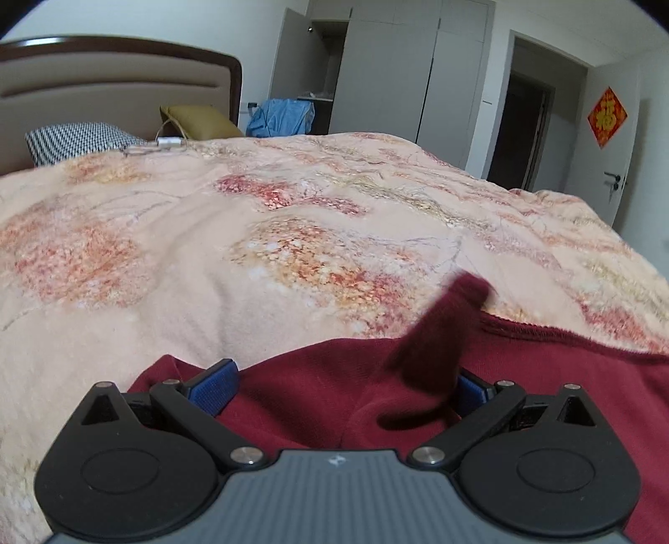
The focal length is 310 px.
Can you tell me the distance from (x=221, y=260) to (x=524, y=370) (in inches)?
8.28

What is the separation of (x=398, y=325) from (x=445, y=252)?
0.176 metres

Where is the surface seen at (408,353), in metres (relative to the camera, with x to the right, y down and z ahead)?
(0.029, 0.026, 0.122)

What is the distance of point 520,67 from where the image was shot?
8.379ft

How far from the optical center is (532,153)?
329.5cm

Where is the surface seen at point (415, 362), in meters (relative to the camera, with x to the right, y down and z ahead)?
(0.032, 0.029, 0.121)

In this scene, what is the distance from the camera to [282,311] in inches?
6.95

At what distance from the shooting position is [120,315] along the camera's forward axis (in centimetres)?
14.3

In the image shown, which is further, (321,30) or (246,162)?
(321,30)

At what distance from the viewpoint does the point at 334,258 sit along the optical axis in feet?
0.832

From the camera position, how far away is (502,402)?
7.9 centimetres

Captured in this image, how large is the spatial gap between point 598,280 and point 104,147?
1.230m

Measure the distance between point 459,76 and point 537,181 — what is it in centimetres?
199.6

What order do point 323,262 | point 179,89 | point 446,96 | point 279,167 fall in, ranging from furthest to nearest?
point 446,96, point 179,89, point 279,167, point 323,262

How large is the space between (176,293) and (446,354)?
15.2 cm

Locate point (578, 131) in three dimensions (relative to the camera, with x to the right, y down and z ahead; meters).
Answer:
(2.221, -1.453, 1.912)

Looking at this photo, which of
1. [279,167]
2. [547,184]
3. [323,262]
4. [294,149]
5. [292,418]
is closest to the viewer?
[292,418]

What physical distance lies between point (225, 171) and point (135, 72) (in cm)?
119.6

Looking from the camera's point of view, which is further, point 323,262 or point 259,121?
point 259,121

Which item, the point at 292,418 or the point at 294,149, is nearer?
the point at 292,418

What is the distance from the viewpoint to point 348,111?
2533mm

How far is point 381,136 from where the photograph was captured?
146.0cm

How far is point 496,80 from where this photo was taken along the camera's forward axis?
1999 millimetres
